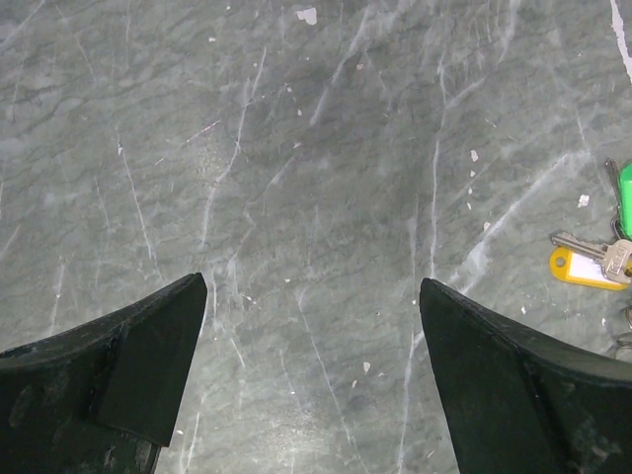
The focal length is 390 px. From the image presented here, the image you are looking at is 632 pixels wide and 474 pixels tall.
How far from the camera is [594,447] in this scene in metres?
0.063

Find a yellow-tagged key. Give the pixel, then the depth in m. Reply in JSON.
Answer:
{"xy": [583, 267], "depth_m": 0.229}

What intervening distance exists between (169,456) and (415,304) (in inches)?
7.23

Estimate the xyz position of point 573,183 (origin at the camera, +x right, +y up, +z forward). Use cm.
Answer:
(15.6, 3.4, 23.1)

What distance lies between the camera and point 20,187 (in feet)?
0.833

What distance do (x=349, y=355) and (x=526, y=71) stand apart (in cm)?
20.5

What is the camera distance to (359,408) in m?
0.237

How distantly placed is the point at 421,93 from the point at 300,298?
14.7cm

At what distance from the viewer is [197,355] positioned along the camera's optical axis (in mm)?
244

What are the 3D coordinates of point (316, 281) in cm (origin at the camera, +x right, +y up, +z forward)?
(0.1, -2.6, 24.0)

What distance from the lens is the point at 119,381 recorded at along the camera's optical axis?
0.090 meters

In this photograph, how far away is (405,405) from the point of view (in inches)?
9.27

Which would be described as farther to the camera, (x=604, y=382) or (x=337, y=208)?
(x=337, y=208)

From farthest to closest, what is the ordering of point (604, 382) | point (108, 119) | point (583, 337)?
point (108, 119)
point (583, 337)
point (604, 382)

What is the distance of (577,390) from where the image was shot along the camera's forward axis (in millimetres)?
66

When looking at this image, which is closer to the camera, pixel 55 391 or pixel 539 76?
pixel 55 391

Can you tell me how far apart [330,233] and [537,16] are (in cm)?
18.4

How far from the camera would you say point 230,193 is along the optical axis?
9.62 inches
